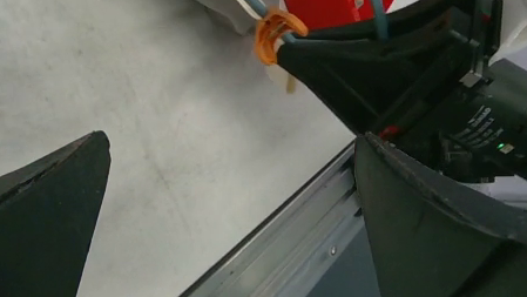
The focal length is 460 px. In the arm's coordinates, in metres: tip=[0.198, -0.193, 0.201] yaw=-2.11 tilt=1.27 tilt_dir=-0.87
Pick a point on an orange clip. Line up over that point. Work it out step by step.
Orange clip: pixel (278, 21)
Where the gripper would land: (22, 166)
Error right in the image ≈ 0.102 m
Error up in the image ≈ 0.090 m
Image right, in the arm's axes = (cos(yaw), sin(yaw)) = (cos(-2.11), sin(-2.11)) = (-0.513, -0.858)
Image up, in the arm's axes = (-sin(yaw), cos(yaw)) = (0.858, -0.513)
Move = error right · image right + error up · image up = 0.102 · (-0.513, -0.858) + 0.090 · (0.858, -0.513) = (0.025, -0.134) m
Target = tip + move = (0.198, -0.193) + (0.025, -0.134) = (0.223, -0.327) m
Distance to move = √(0.025² + (-0.134)²) = 0.136 m
Lined up already (within 0.02 m)? 0.136 ≥ 0.02, so no
